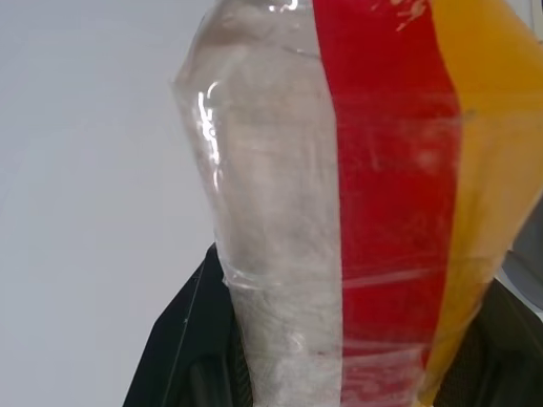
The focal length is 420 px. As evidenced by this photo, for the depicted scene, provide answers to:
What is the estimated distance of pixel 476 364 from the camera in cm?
6.2

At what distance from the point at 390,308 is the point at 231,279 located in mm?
25

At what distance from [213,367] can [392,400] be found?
3.2 cm

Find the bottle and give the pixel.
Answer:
[381,189]

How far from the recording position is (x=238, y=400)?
0.07m

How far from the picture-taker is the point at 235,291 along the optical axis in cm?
6.6

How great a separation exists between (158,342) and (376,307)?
3.3cm

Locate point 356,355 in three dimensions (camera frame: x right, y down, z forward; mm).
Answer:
(13, 24, 64)

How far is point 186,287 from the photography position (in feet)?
0.23

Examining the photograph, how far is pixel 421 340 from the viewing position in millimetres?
62

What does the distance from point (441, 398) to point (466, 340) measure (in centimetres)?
1.5

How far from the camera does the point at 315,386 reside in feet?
0.23

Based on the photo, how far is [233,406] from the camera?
67mm

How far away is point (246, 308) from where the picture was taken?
6.6 cm

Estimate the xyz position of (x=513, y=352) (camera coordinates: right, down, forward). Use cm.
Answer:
(3.6, 2.3, 5.9)
